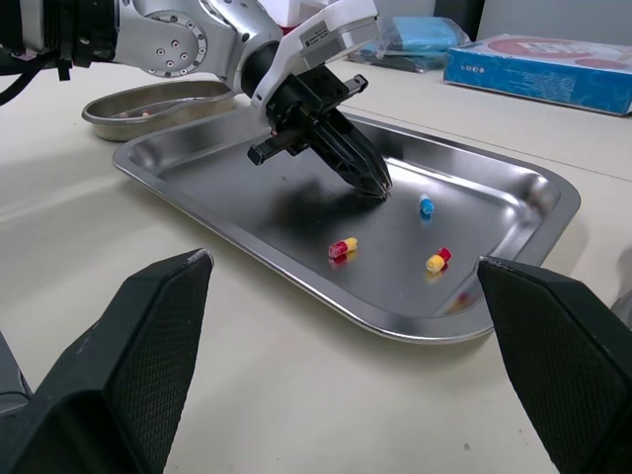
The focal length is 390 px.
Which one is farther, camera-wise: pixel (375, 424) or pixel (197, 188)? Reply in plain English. Pixel (197, 188) is deeper.
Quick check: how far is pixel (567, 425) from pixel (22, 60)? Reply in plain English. I'd say 354 mm.
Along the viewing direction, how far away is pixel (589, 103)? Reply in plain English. 446 mm.
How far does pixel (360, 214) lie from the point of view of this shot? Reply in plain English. 270 mm from the camera.
